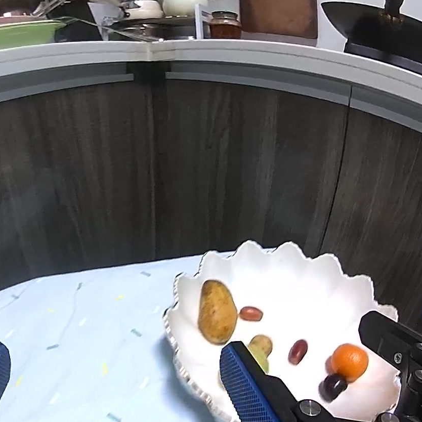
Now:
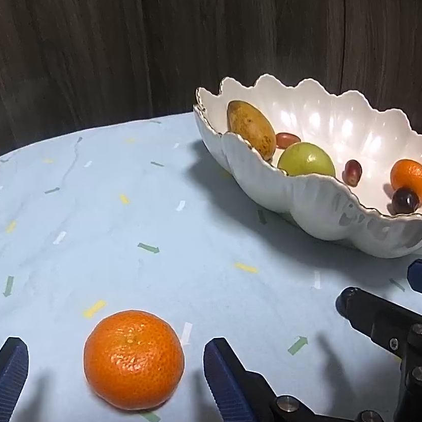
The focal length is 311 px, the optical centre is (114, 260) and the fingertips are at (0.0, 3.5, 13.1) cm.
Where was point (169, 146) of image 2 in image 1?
[150, 310]
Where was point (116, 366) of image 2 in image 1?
out of view
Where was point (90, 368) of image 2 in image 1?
out of view
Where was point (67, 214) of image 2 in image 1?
[61, 375]
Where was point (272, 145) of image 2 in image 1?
[230, 331]
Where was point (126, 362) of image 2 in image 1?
out of view
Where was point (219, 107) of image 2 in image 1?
[195, 287]
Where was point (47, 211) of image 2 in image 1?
[47, 368]
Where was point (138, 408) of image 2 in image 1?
out of view
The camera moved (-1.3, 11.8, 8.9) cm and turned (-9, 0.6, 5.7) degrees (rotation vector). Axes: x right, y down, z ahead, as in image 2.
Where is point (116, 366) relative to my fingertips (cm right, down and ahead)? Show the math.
In image 1: out of view, so can't triangulate
Depth ≈ 11.9 cm
Right of the camera = (x - centre x) * depth / focal length = (116 - 114) * 11.9 / 311 = 0.1 cm
Down from the camera = (y - centre y) * depth / focal length = (366 - 260) * 11.9 / 311 = 4.1 cm
Offset = (right, down, depth) - fingertips = (0.1, 4.1, 11.9) - (0.0, 3.5, 13.1) = (0.1, 0.6, -1.2) cm
Is that point where the fingertips would close? yes
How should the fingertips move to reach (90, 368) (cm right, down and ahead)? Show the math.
In image 1: out of view, so can't triangulate
Depth ≈ 12.4 cm
Right of the camera ≈ -1.0 cm
Down from the camera ≈ 4.5 cm
Offset = (right, down, depth) - fingertips = (-1.0, 4.5, 12.4) - (0.0, 3.5, 13.1) = (-1.0, 1.0, -0.7) cm
Is that point where the fingertips would close? yes
